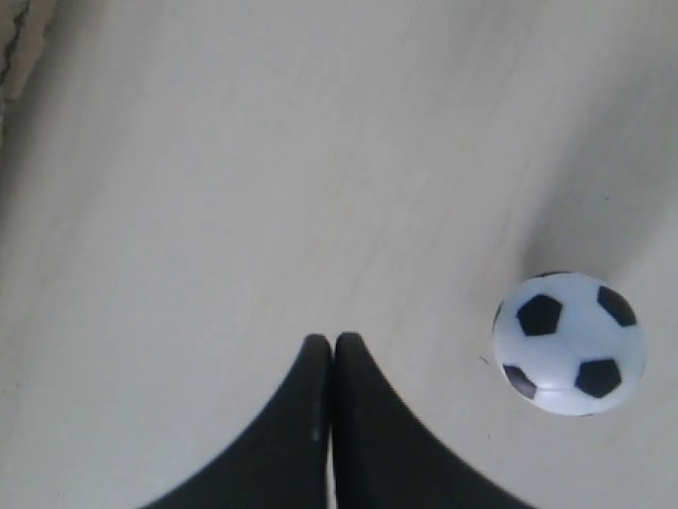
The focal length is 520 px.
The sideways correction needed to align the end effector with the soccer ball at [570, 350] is 2.1 inches to the right.
